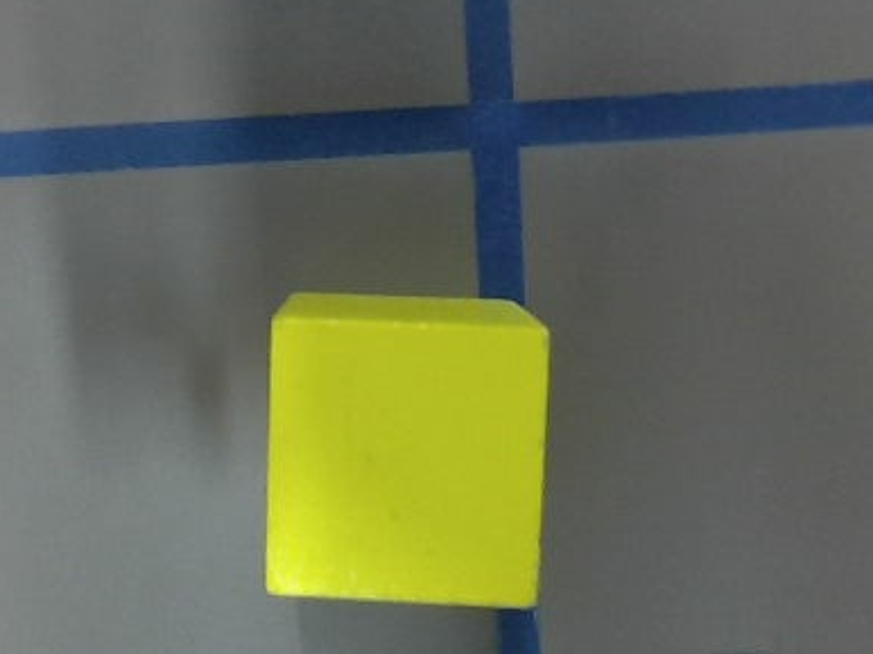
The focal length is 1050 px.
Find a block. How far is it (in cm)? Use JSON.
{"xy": [408, 401], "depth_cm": 18.5}
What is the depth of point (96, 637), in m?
0.24
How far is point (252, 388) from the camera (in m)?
0.23
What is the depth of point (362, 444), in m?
0.19
